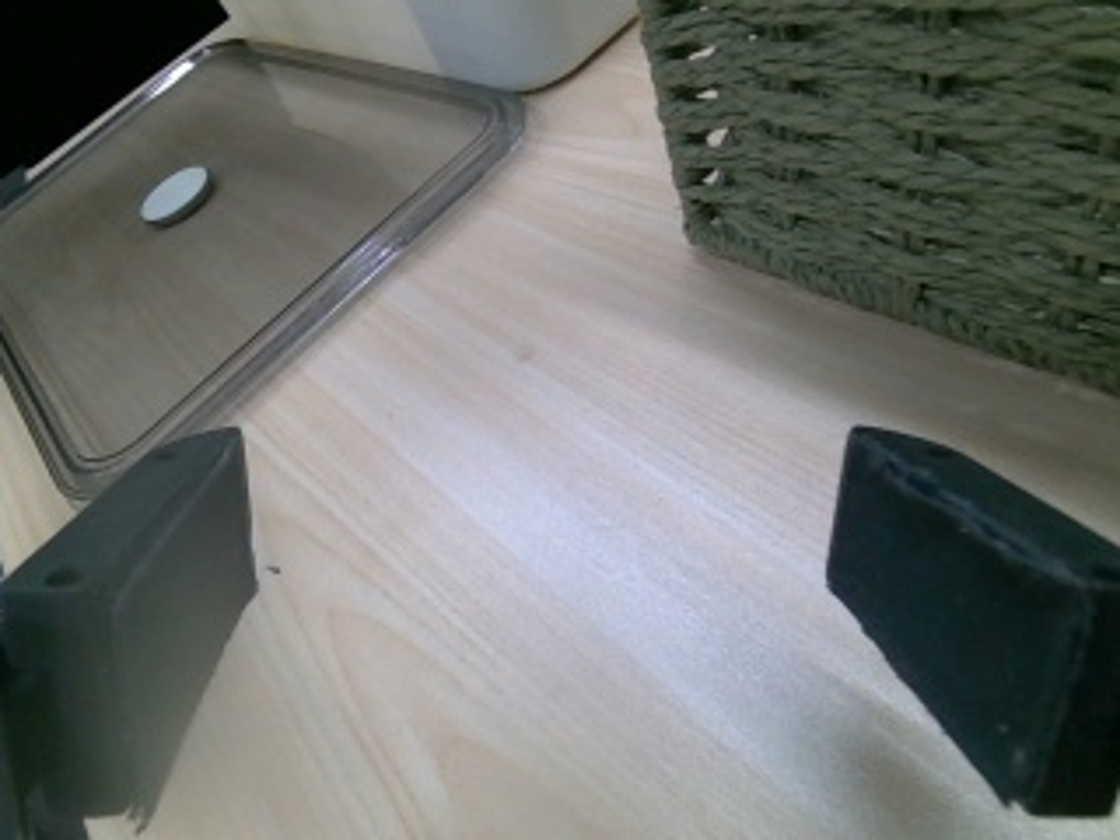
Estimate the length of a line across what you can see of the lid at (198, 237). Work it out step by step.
Actual size ≈ 20.3 cm
Opposite edges: (15, 388), (400, 73)
Size in the image = √((400 − 15)² + (388 − 73)²) = 497 px
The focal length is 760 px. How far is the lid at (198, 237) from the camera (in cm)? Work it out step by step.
Distance from the camera = focal length × actual size ÷ size in the image = 760 × 20.3 ÷ 497 = 31.0 cm
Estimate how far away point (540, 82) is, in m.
0.277
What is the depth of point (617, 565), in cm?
15.5
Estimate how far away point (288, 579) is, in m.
0.187
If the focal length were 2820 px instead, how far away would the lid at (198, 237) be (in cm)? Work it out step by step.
Distance from the camera = focal length × actual size ÷ size in the image = 2820 × 20.3 ÷ 497 = 115.2 cm
